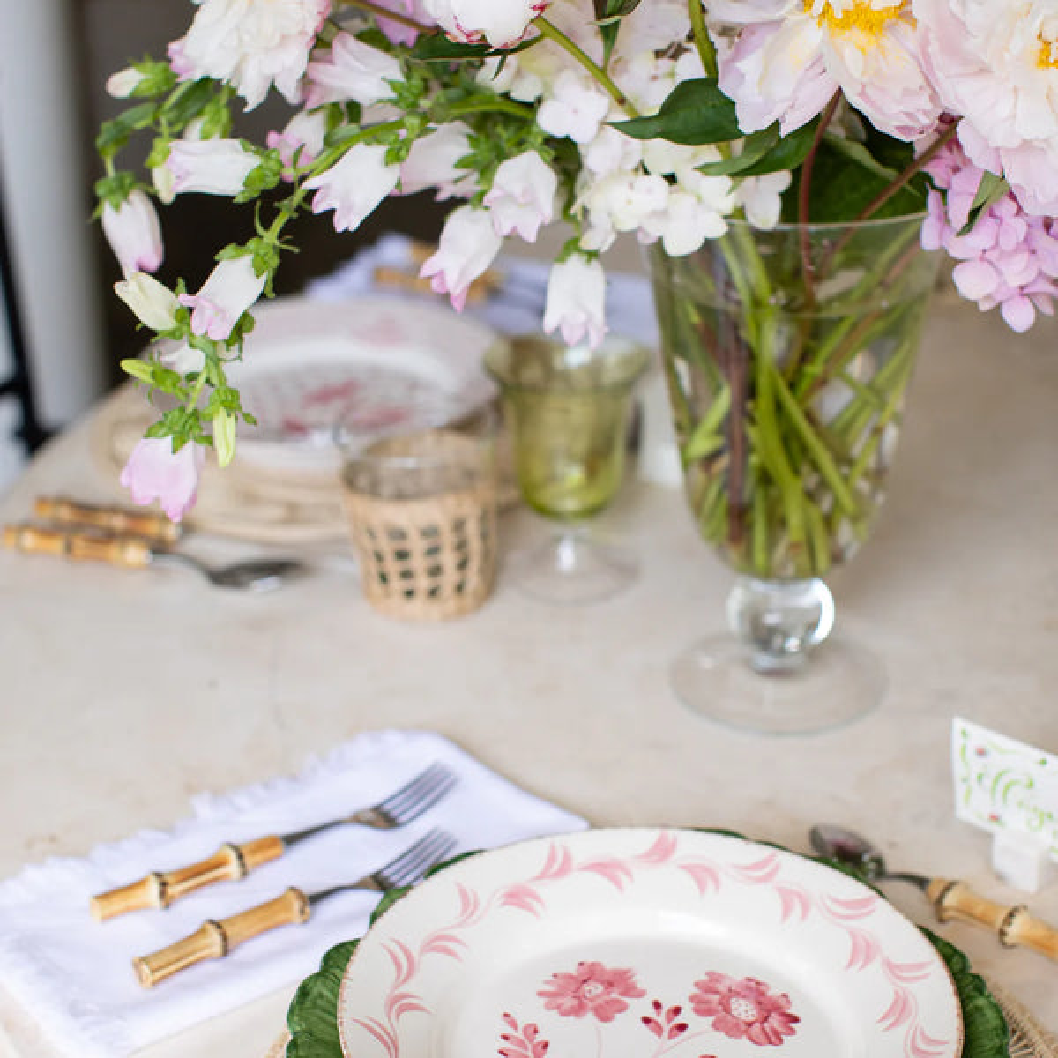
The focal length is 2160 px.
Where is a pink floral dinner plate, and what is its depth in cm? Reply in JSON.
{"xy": [355, 374], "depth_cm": 156.1}
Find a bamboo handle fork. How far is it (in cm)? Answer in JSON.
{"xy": [270, 849], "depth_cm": 109.6}
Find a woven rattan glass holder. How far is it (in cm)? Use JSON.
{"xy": [424, 521], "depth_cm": 127.3}
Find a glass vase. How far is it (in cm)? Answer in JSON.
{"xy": [789, 445], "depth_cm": 114.5}
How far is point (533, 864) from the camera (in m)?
1.029
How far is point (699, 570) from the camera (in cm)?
136.1
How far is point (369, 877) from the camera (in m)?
1.081
